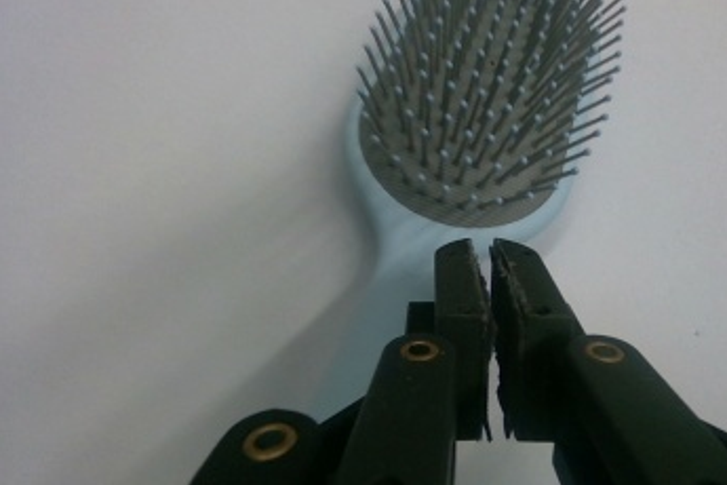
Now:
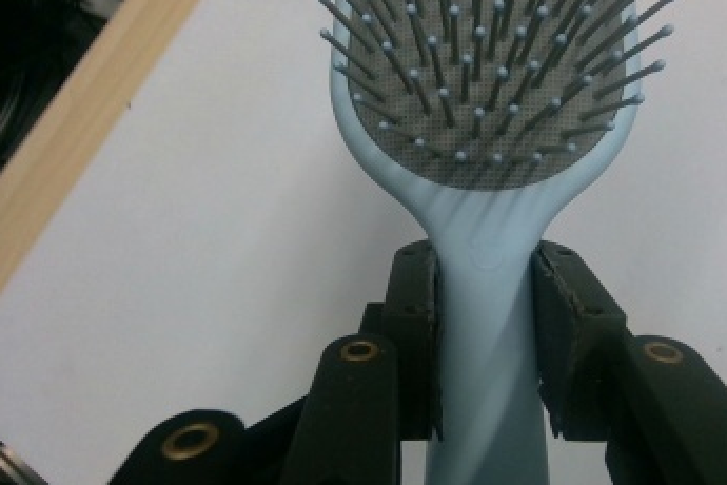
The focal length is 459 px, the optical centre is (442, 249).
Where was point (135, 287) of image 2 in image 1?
out of view
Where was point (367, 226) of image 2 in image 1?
[273, 33]
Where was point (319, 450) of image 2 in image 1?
on the gripper
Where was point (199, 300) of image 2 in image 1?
out of view
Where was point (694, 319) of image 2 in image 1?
[675, 286]
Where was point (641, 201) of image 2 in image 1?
[642, 130]
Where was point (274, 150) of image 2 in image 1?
out of view
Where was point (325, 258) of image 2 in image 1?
[191, 48]
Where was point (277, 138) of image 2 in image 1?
out of view
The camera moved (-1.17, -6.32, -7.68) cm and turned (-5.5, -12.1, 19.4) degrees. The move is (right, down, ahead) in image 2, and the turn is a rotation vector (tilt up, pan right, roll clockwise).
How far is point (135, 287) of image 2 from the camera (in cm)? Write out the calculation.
Same point in image 1: out of view, so can't triangulate
Depth ≈ 26.6 cm
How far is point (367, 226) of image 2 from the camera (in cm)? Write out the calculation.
Same point in image 1: (273, 33)
Lens distortion: small
Without the rotation = (273, 33) rotated by (5.5, 12.1, -19.4) degrees = (304, 47)
Disparity in y = 47 − 226 = -179 px
Pixels from centre = 47 − 249 = -202 px
Depth = (focal length × move down − pixels from centre × move ahead) / disparity = (459 × (-6.32) − (-202) × (-7.68)) / (-179) = (-2900.88 − 1551.36) / (-179) = -4452.24 / (-179) = 24.9 cm
